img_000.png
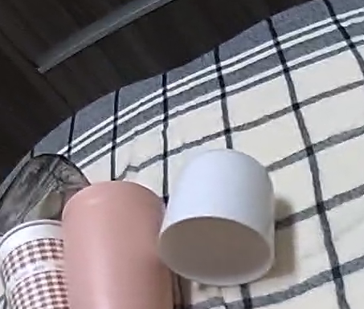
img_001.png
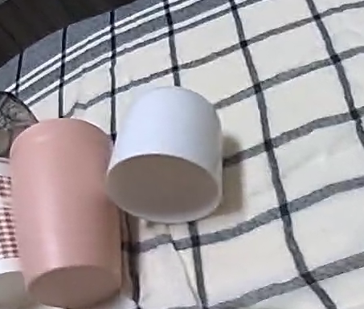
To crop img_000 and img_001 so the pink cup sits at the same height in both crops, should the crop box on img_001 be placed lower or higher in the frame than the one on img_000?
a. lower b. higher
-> b. higher
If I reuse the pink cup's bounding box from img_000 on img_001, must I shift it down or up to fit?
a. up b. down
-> a. up
